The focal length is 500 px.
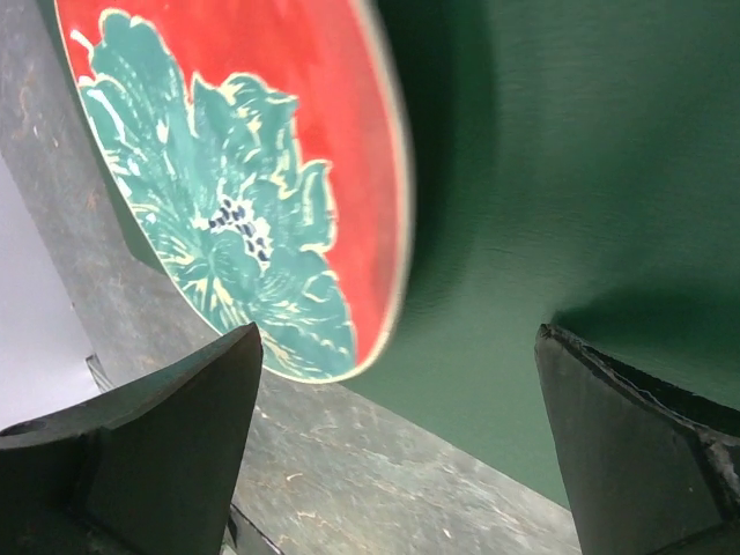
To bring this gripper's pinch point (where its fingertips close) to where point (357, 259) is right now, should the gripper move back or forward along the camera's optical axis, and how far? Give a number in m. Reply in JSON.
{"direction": "forward", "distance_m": 0.024}

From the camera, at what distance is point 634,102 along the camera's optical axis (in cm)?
10.8

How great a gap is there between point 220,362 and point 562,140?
0.099m

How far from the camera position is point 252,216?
0.225 metres

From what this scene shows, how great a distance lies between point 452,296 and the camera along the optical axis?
6.86 inches

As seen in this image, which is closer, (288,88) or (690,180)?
(690,180)

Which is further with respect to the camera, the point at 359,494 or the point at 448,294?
the point at 359,494

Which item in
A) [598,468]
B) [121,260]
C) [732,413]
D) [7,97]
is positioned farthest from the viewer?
[7,97]

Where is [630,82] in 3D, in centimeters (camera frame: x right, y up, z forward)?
(5.8, 4.3, 10.6)

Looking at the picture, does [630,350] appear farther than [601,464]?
Yes

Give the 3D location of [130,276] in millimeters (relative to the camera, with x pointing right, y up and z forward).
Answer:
(-209, 0, 451)

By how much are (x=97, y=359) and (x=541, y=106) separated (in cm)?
77.0

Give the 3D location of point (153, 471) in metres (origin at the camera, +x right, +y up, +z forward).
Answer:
(-0.037, -0.033, 0.087)

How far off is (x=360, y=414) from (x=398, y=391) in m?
0.046

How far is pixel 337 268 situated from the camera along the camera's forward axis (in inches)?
7.53

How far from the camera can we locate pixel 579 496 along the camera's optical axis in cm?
11.0

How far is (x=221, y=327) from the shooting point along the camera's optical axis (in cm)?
26.5

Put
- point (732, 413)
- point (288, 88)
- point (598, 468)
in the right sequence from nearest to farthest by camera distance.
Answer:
point (732, 413)
point (598, 468)
point (288, 88)

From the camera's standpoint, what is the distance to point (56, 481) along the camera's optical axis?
64mm

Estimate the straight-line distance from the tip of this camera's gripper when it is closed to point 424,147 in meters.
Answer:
0.059

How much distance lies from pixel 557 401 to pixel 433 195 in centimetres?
7.4

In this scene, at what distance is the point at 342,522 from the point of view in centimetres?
34.4

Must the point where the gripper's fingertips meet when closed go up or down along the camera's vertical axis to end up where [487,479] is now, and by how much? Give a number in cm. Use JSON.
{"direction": "down", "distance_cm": 6.8}

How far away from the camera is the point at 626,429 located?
87 millimetres

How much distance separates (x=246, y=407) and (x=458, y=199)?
86 millimetres

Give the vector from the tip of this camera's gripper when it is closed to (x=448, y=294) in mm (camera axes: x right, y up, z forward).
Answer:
(19, 11, 26)

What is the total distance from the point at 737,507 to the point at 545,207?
9.0 cm
